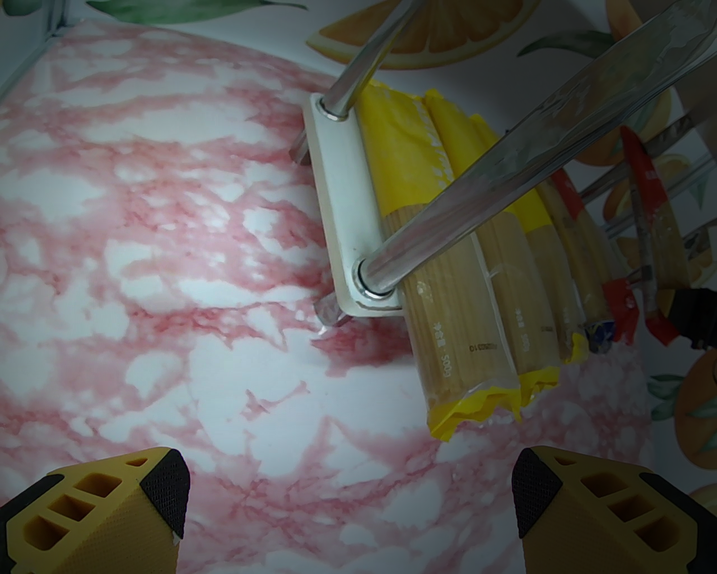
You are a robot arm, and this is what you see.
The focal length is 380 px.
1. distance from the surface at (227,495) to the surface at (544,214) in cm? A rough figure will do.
36 cm
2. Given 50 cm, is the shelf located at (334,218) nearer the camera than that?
yes
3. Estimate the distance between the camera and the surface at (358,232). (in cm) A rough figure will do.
25 cm
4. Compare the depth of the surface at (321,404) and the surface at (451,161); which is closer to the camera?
the surface at (321,404)
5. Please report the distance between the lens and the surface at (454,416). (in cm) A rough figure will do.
19 cm
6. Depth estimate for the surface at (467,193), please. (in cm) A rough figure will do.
15 cm
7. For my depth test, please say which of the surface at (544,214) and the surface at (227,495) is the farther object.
the surface at (544,214)
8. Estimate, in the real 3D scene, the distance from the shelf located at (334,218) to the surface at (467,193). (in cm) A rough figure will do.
11 cm
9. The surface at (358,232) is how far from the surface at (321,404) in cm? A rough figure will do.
12 cm
